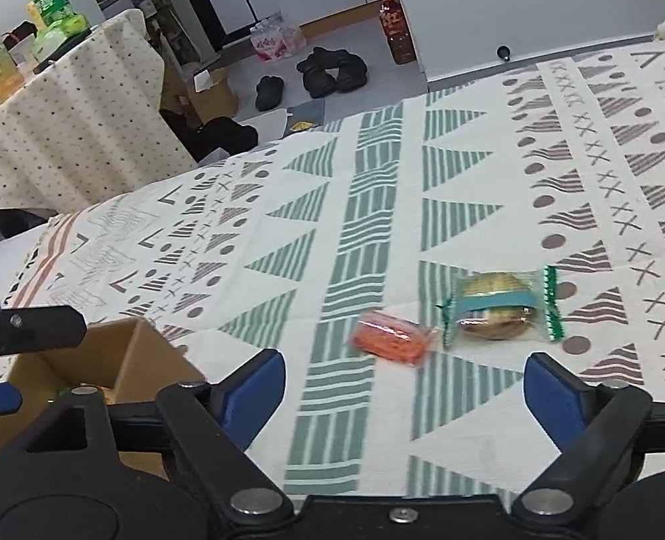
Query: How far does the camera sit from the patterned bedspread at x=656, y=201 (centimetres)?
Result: 31.1 centimetres
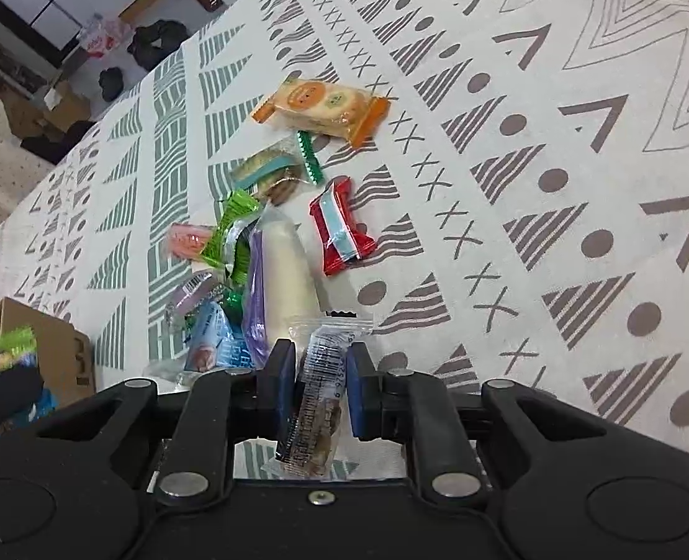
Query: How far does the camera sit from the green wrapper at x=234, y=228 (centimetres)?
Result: 29.8 centimetres
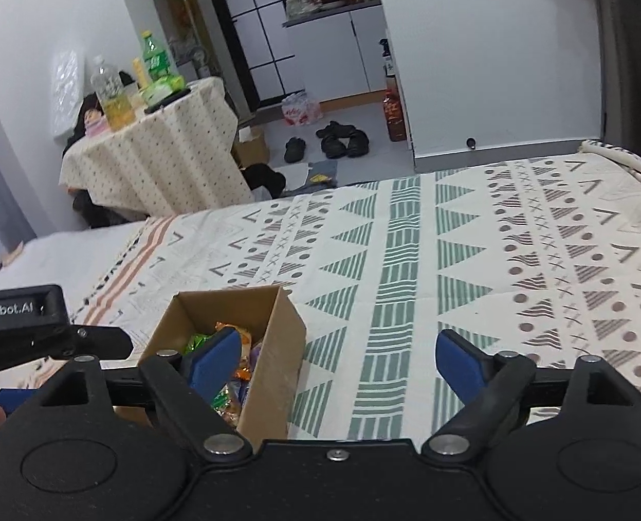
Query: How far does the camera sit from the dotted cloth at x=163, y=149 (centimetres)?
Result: 94.6 centimetres
